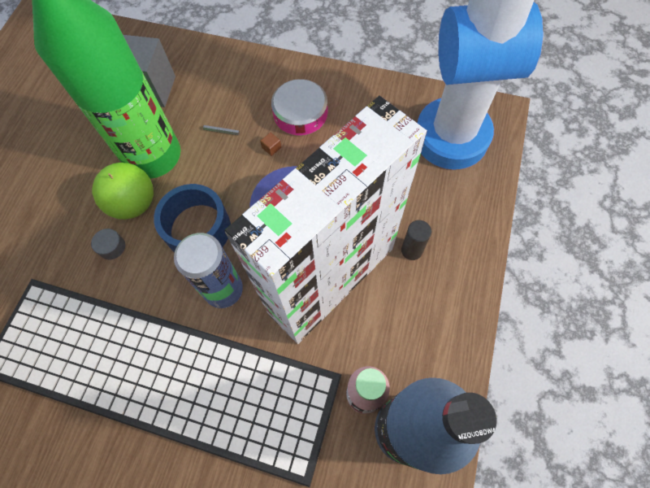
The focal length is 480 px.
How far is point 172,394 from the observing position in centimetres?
58.3

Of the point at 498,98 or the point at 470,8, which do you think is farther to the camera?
the point at 498,98

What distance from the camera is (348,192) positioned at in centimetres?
38.9

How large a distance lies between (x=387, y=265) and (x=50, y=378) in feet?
1.469

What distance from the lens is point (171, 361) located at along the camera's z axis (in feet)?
1.963

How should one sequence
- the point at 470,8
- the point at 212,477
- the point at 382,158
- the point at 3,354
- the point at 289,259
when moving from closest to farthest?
the point at 289,259
the point at 382,158
the point at 470,8
the point at 212,477
the point at 3,354

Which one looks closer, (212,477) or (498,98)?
(212,477)

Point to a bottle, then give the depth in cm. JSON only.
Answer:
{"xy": [434, 426], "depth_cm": 34.0}

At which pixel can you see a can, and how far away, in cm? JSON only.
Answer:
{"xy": [208, 269], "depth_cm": 51.7}

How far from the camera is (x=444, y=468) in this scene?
0.381m

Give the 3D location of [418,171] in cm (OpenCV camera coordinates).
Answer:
(13.8, -10.8, 71.1)

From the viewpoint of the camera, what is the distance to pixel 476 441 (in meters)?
0.292

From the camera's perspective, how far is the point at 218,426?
568 mm

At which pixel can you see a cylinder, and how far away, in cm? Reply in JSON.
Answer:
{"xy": [108, 244], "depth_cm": 65.2}

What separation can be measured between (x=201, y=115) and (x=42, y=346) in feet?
1.312

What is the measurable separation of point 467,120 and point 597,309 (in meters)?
0.973

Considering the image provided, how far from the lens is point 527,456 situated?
3.953ft

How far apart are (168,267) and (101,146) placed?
0.775 feet

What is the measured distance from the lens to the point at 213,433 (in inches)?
22.16

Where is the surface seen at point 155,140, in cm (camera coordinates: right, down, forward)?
(-23.0, -14.1, 65.4)
